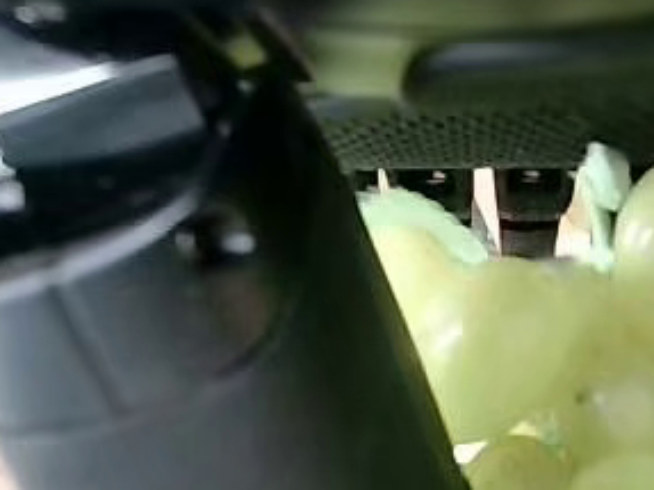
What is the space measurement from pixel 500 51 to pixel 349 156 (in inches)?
1.93

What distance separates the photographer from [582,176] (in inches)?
4.21

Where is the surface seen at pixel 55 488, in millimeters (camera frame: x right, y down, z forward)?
(-22, 21, 60)

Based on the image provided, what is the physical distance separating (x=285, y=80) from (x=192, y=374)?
26 millimetres

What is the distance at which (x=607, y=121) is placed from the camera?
0.090 metres

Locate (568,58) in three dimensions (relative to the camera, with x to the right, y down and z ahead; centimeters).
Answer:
(2.0, -1.6, 5.7)

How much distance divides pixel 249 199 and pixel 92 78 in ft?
0.049

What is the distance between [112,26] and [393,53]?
0.021 m

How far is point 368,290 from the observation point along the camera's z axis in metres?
0.062

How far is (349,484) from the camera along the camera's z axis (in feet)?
0.194

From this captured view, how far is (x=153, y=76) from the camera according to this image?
2.27 inches

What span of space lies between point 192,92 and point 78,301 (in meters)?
0.018

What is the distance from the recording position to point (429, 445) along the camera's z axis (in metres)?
0.065

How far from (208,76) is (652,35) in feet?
0.115

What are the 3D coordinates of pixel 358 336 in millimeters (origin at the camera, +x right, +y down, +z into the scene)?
(3, 8, 60)

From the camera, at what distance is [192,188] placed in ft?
0.179

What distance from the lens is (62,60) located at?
60 millimetres

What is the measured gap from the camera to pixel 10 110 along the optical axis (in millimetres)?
61
